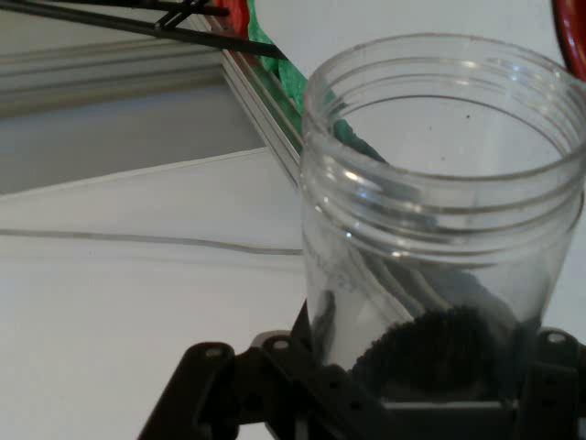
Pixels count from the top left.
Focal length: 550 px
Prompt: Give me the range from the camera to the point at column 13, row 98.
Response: About 93.3 centimeters.

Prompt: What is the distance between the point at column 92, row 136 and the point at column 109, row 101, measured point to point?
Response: About 10.9 centimeters.

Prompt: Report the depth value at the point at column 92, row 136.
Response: About 88.2 centimeters.

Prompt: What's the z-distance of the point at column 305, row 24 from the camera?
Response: About 56.6 centimeters.

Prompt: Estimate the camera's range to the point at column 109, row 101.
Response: About 96.4 centimeters.

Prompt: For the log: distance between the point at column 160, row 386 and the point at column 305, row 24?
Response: About 38.9 centimeters.

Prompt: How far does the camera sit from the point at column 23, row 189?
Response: About 78.3 centimeters.

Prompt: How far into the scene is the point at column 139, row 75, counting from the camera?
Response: About 98.6 centimeters.

